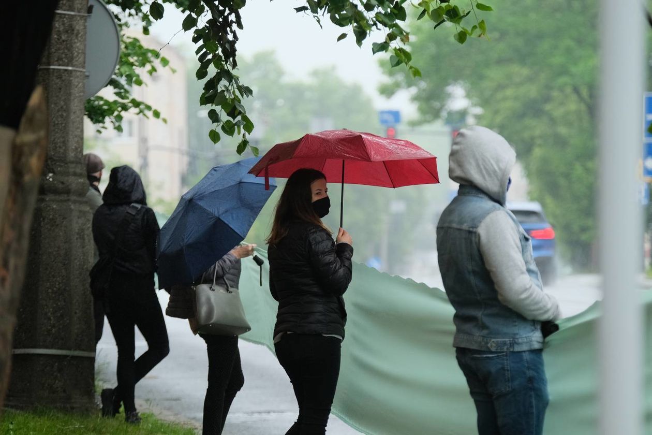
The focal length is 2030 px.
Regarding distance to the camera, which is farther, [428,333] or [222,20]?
[222,20]

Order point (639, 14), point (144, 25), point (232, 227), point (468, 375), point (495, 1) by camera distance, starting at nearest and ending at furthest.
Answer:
point (639, 14)
point (468, 375)
point (232, 227)
point (144, 25)
point (495, 1)

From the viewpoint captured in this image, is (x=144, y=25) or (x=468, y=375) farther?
(x=144, y=25)

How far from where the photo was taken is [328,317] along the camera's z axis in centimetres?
947

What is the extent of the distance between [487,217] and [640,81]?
3.18 metres

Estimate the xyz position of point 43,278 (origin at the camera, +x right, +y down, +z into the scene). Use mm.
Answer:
(-1831, 398, 13141)

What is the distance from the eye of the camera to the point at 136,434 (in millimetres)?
12523

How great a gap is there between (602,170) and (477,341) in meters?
3.27

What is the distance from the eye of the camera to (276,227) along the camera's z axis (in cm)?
970

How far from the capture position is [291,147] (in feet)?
35.1

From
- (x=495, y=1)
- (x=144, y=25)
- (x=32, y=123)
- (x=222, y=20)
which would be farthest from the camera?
(x=495, y=1)

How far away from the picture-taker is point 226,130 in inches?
554

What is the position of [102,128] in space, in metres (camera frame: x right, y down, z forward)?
(-2.23, -0.89, 20.25)

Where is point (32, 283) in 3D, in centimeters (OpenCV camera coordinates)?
(-191, 43, 1316)

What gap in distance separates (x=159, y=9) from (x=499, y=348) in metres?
6.25

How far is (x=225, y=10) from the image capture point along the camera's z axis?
1398 centimetres

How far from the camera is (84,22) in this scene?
44.2 ft

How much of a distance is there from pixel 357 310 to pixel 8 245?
766cm

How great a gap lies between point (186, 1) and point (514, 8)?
6434 cm

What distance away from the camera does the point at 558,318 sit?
26.0 feet

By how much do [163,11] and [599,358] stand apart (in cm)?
917

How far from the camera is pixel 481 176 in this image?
310 inches
